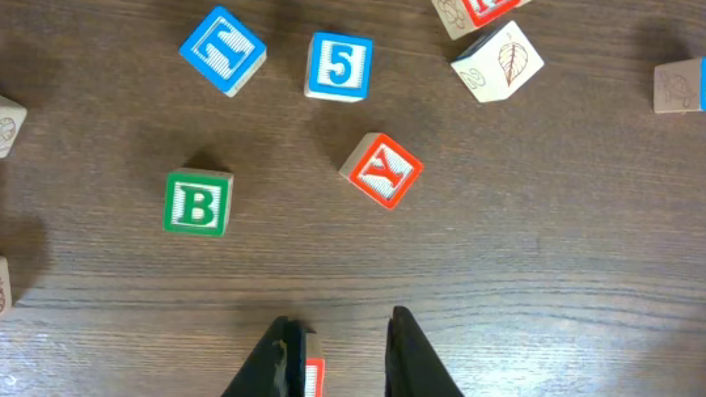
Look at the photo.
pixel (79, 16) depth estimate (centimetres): 21.2
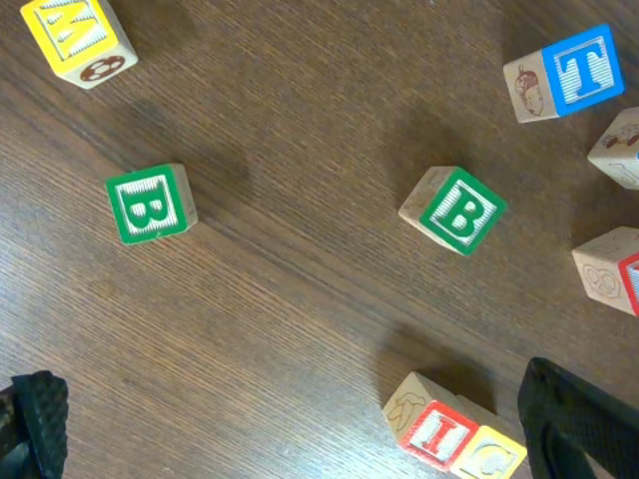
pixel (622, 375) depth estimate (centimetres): 25.7
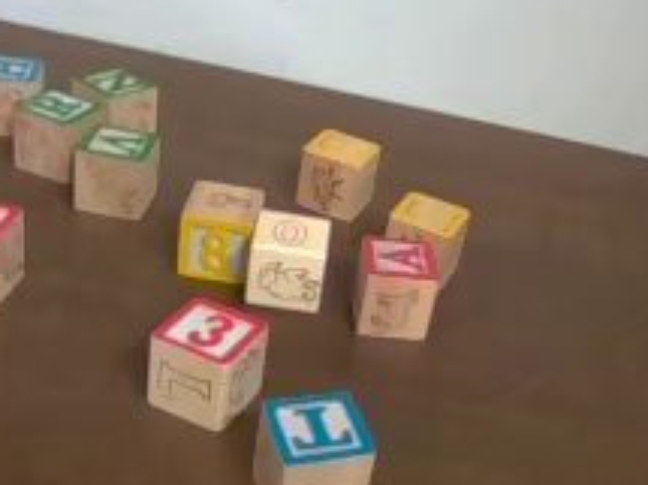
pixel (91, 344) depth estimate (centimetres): 38.3
